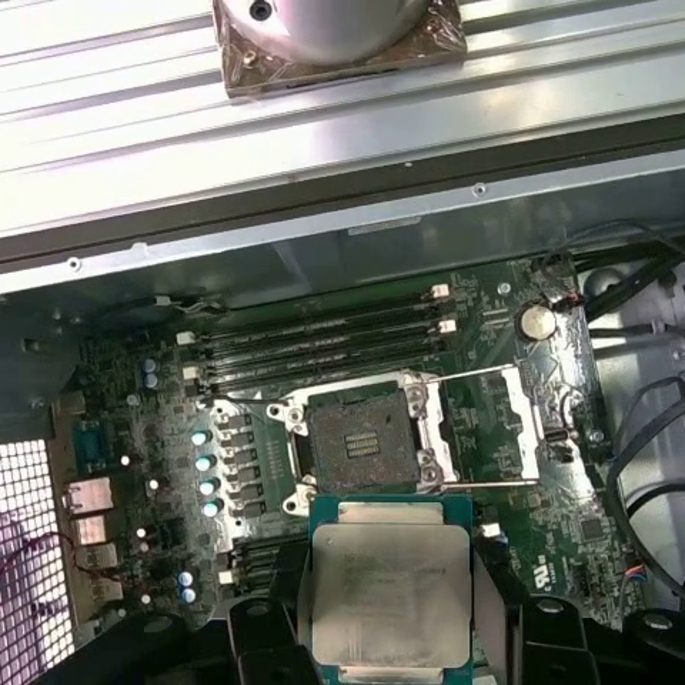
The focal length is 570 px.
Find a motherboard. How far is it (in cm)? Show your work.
Position in the image: (448, 381)
Opposite edges: (73, 443), (608, 443)
Span in the image = 608 - 73 = 535 px
Actual span ≈ 30.7 cm
Depth = focal length * actual span / span in the image = 570 * 30.7 / 535 = 32.7 cm
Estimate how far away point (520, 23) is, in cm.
36.9
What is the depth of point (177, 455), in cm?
33.1
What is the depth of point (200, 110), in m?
0.370
